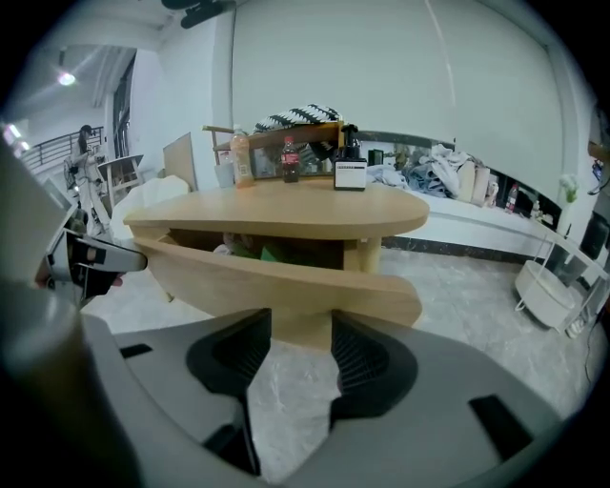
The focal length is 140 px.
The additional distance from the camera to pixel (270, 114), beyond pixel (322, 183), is 44.8 centimetres.
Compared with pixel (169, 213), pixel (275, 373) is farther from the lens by 10.3 centimetres.
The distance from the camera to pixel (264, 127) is 50.2 centimetres.
